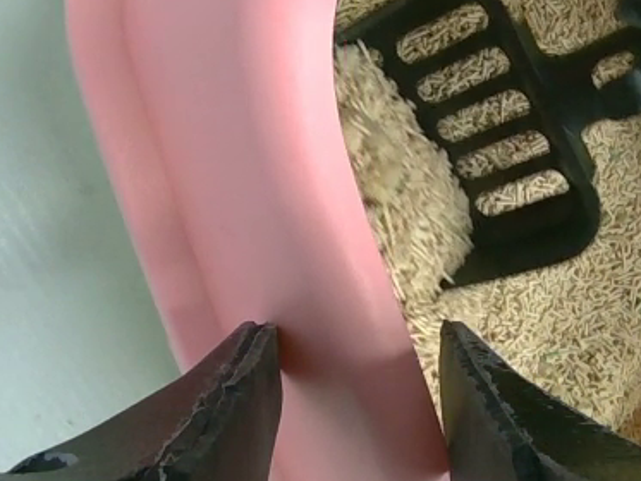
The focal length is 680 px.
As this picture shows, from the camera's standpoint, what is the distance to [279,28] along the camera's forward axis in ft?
0.362

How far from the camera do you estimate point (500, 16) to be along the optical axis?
0.657ft

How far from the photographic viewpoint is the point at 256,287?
144mm

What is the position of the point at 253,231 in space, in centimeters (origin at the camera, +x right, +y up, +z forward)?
(-1.3, 0.2, 13.5)

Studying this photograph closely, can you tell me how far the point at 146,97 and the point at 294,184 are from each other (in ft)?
0.179

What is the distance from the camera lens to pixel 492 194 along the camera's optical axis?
0.247m

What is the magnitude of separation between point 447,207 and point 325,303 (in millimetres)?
142

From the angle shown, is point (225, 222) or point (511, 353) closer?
point (225, 222)

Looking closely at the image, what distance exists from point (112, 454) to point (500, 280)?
0.221 m

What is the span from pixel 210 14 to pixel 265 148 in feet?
0.084

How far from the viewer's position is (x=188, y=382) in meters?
0.104

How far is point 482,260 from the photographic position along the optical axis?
0.827 ft

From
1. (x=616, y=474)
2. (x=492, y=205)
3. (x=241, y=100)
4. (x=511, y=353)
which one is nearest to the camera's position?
(x=616, y=474)

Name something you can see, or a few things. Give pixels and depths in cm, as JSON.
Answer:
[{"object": "black slotted scoop", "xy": [487, 126], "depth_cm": 23.0}]

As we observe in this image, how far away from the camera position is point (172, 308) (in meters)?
0.166

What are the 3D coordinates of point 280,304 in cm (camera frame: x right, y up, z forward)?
(-0.8, -1.3, 13.8)

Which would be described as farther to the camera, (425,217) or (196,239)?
(425,217)

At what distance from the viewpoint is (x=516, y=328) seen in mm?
279
